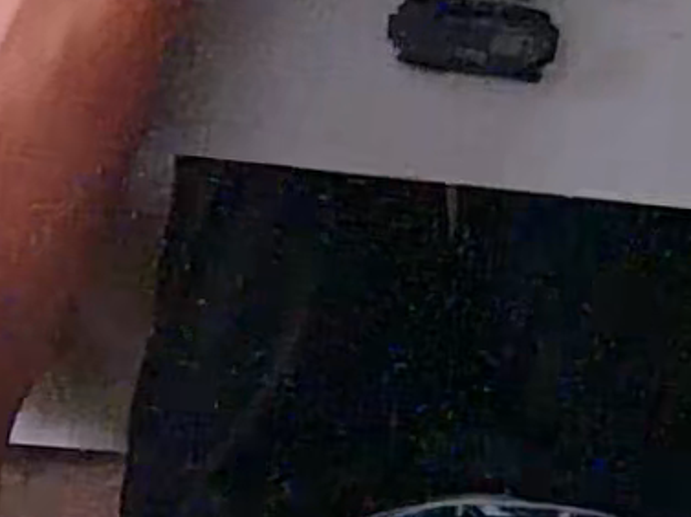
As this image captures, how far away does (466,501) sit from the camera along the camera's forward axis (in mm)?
450

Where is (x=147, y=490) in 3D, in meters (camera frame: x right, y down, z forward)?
(-0.094, 0.110, 0.502)

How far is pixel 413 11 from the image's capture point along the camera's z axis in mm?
336

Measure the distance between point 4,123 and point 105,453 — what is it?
9.32 inches

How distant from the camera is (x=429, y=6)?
0.34 metres

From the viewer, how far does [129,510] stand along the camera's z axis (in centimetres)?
49.7

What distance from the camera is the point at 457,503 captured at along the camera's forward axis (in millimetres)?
449

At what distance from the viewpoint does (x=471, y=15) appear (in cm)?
33.8

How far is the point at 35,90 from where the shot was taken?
28.9 cm

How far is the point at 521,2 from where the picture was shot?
0.34m

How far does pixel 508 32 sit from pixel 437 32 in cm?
2.2

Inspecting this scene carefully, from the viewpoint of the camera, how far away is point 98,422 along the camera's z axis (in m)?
0.48

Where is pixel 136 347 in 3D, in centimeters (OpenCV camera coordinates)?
(-9.5, 4.1, 48.8)

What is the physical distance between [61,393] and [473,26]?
0.25 m

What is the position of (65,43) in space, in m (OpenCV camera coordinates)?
(-0.075, -0.057, 0.291)
